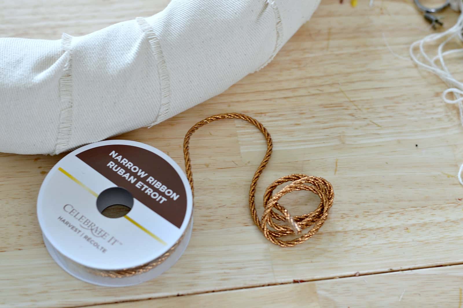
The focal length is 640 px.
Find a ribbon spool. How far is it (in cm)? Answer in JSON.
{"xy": [121, 235], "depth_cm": 28.3}
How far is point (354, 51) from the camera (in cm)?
36.8
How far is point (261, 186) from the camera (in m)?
0.32
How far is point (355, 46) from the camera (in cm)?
37.1
